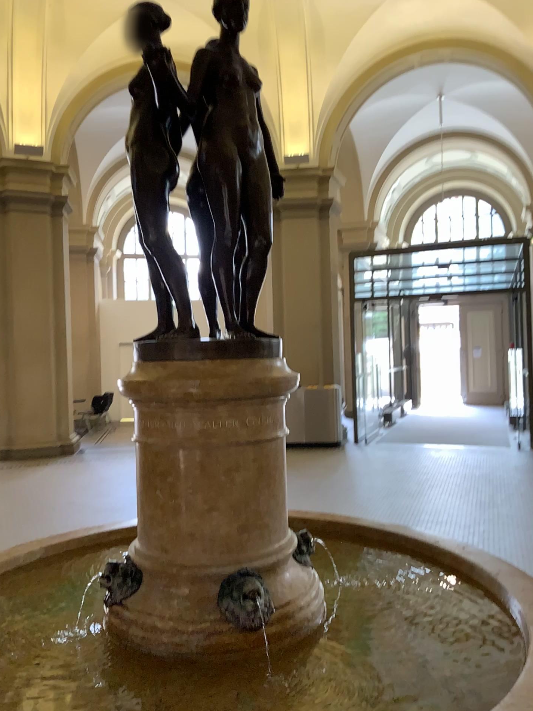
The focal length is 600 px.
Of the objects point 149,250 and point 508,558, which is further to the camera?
point 508,558

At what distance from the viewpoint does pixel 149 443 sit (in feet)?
5.33

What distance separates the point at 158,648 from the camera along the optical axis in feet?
4.97

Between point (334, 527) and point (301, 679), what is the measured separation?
2.96ft

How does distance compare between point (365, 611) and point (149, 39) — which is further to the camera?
point (365, 611)

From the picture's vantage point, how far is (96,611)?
2076 mm

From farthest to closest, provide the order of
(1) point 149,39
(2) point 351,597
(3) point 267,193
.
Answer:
(2) point 351,597, (3) point 267,193, (1) point 149,39

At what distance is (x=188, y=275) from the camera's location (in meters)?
1.78

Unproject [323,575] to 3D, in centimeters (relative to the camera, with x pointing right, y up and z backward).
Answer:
(17, -67, -183)

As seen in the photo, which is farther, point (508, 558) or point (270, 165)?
point (508, 558)

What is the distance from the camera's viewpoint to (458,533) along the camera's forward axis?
239 centimetres

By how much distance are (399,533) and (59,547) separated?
1334mm

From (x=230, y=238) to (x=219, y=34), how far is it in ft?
1.86

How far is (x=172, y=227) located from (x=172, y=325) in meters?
0.30

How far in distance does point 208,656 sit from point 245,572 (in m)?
0.22

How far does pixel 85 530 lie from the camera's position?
2.51 metres

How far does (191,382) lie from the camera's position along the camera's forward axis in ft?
5.08

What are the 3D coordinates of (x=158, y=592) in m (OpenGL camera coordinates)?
(-0.29, -0.63, -1.59)

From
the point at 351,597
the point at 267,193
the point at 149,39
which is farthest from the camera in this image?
the point at 351,597

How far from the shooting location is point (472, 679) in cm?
147

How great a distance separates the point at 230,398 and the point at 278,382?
0.50 ft

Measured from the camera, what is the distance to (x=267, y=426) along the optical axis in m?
1.67

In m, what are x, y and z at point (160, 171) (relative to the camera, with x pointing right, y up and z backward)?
(-0.30, 0.52, -1.69)
